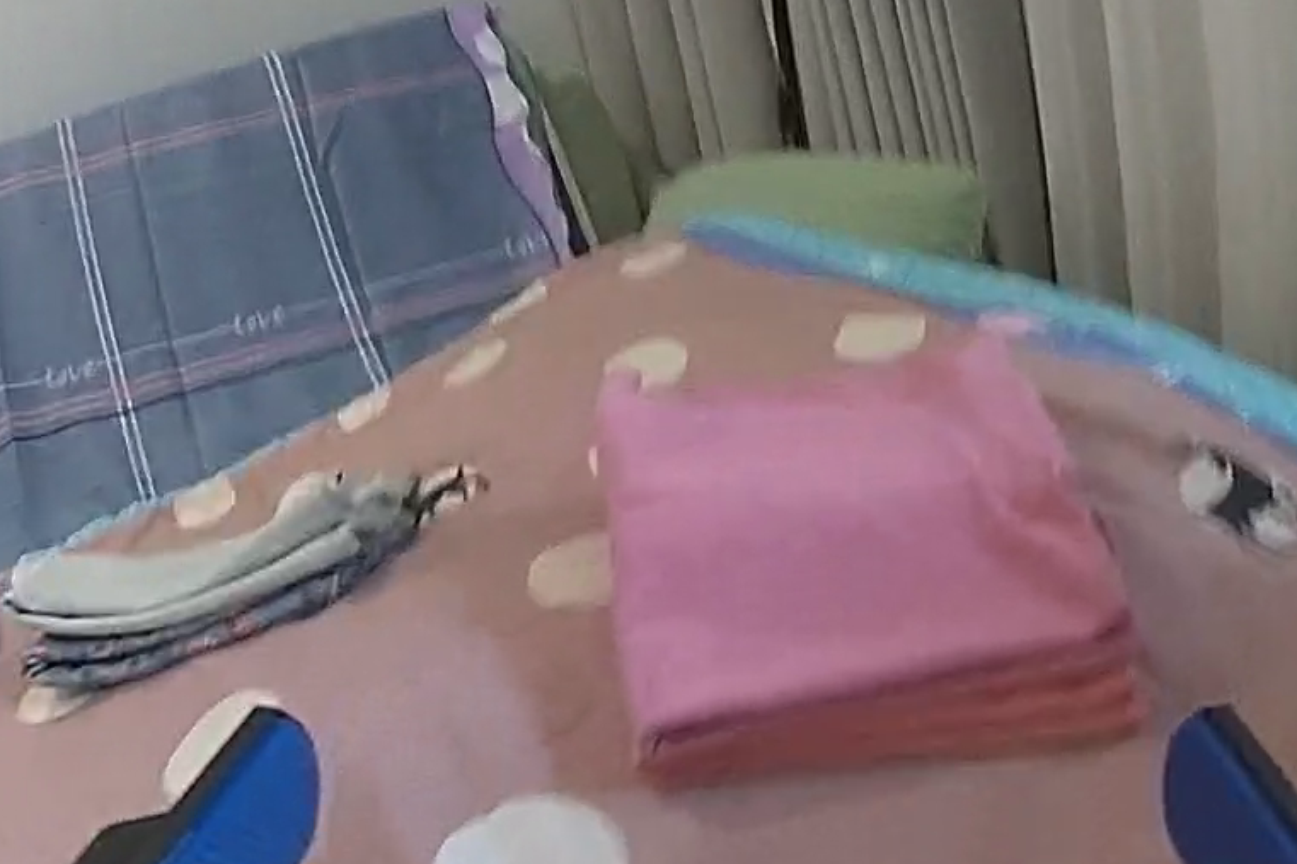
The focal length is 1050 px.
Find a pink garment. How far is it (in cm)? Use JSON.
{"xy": [854, 566], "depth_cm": 40.2}
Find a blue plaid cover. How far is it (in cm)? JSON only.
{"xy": [40, 336], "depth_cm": 106.2}
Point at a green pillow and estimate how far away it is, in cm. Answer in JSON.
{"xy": [864, 196], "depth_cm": 102.0}
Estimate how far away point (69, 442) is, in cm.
103.4
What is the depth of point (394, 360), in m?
1.229
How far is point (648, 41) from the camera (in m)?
1.559
